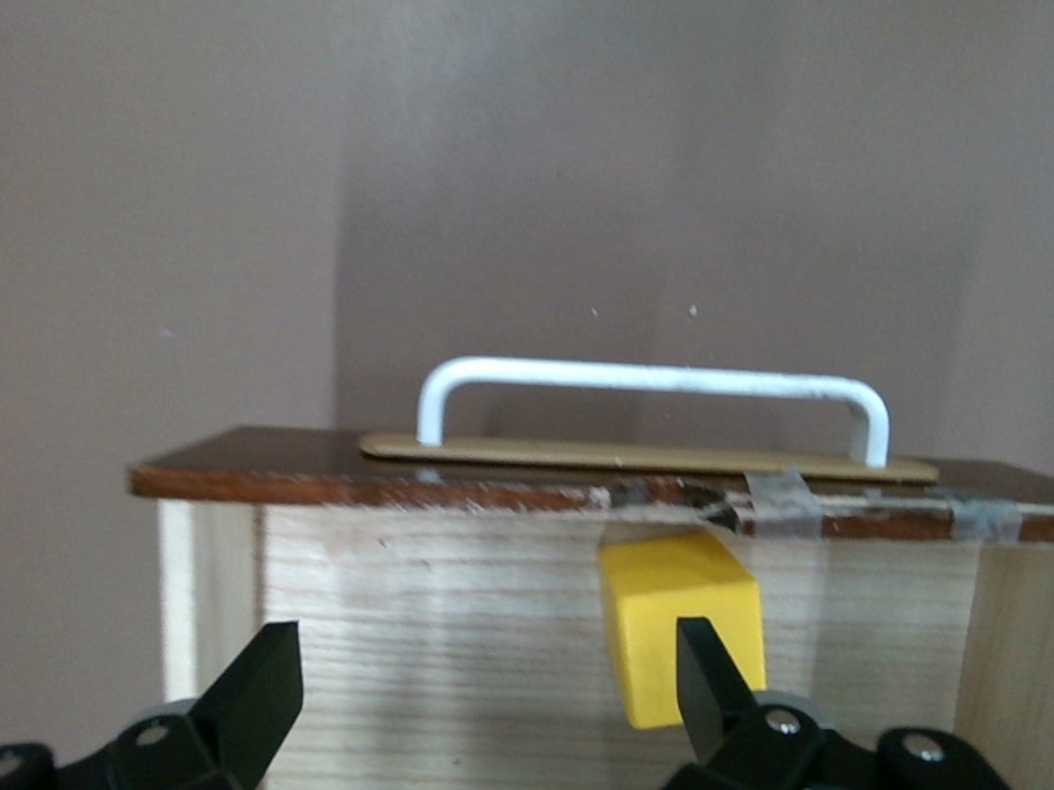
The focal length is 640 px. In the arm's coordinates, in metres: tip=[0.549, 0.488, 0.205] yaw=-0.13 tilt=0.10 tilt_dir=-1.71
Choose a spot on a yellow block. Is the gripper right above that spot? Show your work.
Yellow block: at (664, 580)
Where the gripper would land: (508, 426)
Gap right in the picture ~ 0.057 m
Gap up in the picture ~ -0.015 m
Picture right, in the arm's axes = (cos(yaw), sin(yaw)) = (cos(-0.13), sin(-0.13)) = (0.992, -0.130)
Picture up, in the arm's axes = (-sin(yaw), cos(yaw)) = (0.130, 0.992)
Move = gap right * picture right + gap up * picture up = 0.057 * (0.992, -0.130) + (-0.015) * (0.130, 0.992) = (0.055, -0.022) m
Target = tip + move = (0.549, 0.488) + (0.055, -0.022) = (0.604, 0.466) m
Distance to move = sqrt(0.055**2 + (-0.022)**2) = 0.059 m
Lined up (within 0.02 m)? 0.059 >= 0.02, so no
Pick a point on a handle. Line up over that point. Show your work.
Handle: at (868, 448)
Where the gripper would land: (508, 426)
Gap right in the picture ~ 0.133 m
Gap up in the picture ~ 0.026 m (as if seen from straight overhead; perspective puts the point's pixel below the landing spot)
Picture right, in the arm's axes = (cos(yaw), sin(yaw)) = (cos(-0.13), sin(-0.13)) = (0.992, -0.130)
Picture up, in the arm's axes = (-sin(yaw), cos(yaw)) = (0.130, 0.992)
Move = gap right * picture right + gap up * picture up = 0.133 * (0.992, -0.130) + 0.026 * (0.130, 0.992) = (0.135, 0.009) m
Target = tip + move = (0.549, 0.488) + (0.135, 0.009) = (0.684, 0.497) m
Distance to move = sqrt(0.135**2 + 0.009**2) = 0.135 m
Already lined up (within 0.02 m)? 0.135 >= 0.02, so no
